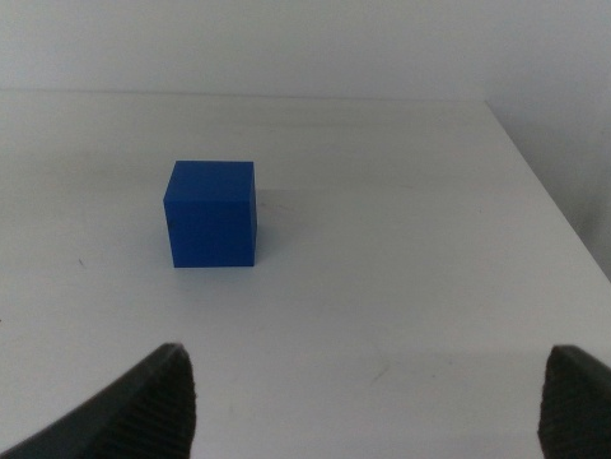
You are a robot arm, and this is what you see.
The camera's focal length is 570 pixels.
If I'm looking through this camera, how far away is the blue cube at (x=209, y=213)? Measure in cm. Roughly 36.2 cm from the viewpoint.
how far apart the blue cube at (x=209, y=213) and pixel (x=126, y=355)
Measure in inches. 3.8 in
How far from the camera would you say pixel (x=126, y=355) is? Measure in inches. Looks like 12.7 in.
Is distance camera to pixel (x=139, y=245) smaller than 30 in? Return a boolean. true
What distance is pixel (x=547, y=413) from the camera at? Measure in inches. 4.4 in, roughly.
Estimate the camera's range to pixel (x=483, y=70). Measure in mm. Maybe 628 mm.
